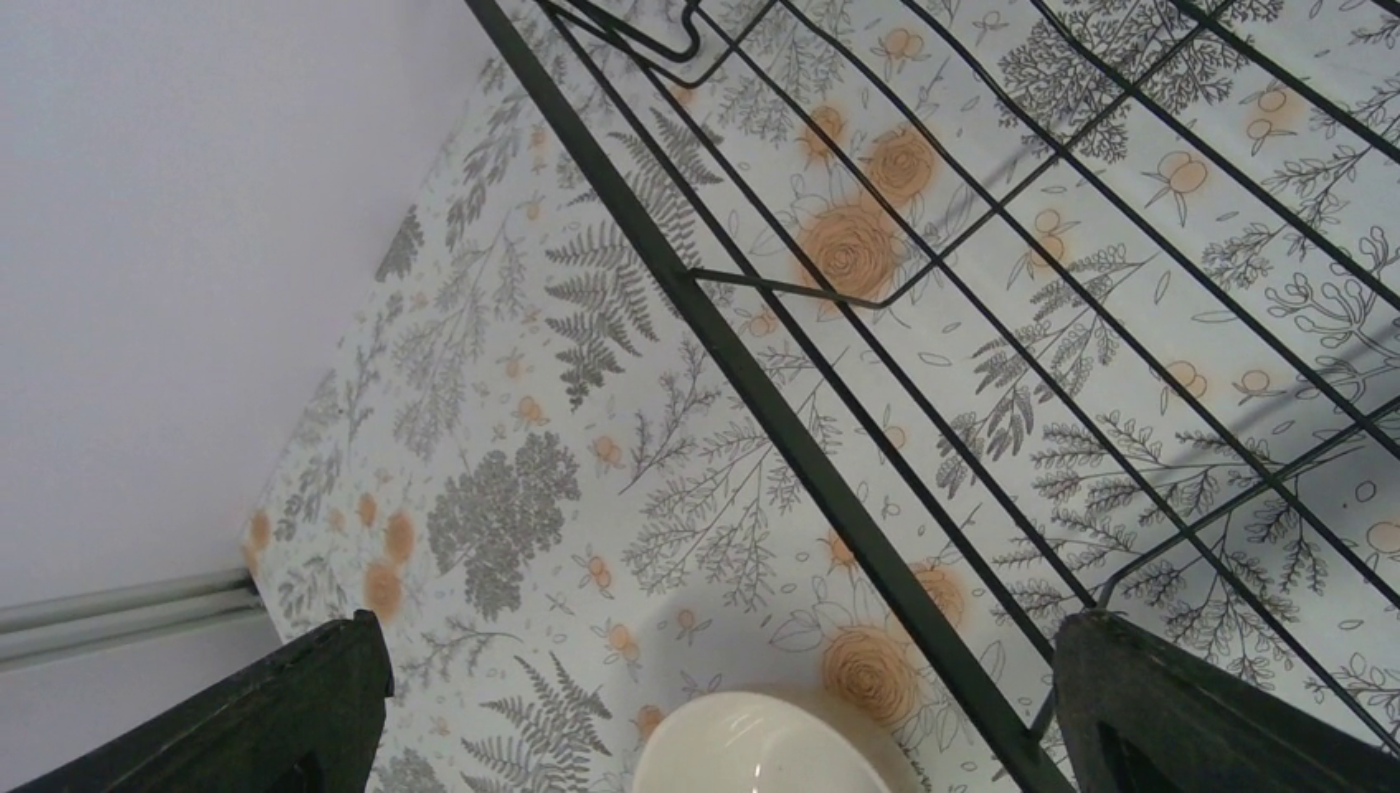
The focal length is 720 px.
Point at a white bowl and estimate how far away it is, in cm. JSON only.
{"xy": [745, 742], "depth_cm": 28.9}
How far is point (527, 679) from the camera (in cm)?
39.0
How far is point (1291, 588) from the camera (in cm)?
21.8
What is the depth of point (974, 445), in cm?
26.9
